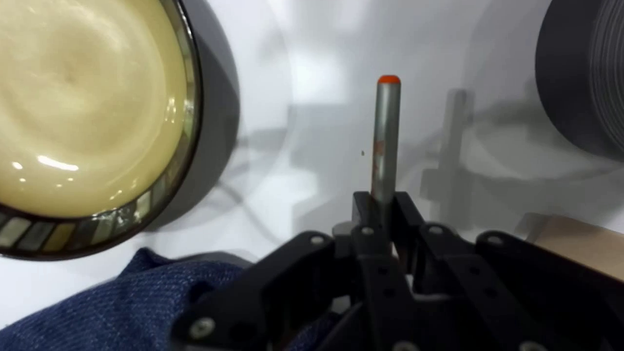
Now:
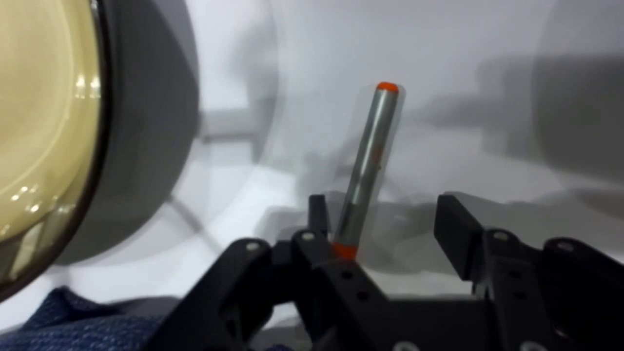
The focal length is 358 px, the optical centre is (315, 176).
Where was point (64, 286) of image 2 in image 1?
[146, 247]
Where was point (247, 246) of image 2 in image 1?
on the gripper
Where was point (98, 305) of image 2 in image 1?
[170, 260]
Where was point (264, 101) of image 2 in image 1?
[282, 113]
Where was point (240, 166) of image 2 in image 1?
[267, 157]
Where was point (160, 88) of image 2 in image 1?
[214, 108]
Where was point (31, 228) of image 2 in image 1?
[143, 196]
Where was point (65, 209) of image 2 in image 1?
[169, 181]
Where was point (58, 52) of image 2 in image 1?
[154, 87]
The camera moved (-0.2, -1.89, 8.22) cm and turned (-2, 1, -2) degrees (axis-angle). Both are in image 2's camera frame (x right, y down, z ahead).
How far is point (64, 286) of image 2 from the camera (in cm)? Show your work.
Same point in image 1: (146, 247)
Lens distortion: small
Corrected for the turn = (146, 247) rotated by (2, -1, 2) degrees = (137, 229)
Shift in x = 137 - 64 = 73 px
Pixels from centre = 137 - 315 = -178 px
Depth = (focal length * move right - pixels from centre * move ahead) / shift = (358 * (-0.2) - (-178) * 8.22) / 73 = (-71.6 - (-1463.16)) / 73 = 1391.56 / 73 = 19.1 cm
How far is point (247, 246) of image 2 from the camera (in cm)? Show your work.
Same point in image 1: it moves with the camera, so can't triangulate
Depth by eye ≈ 11.5 cm
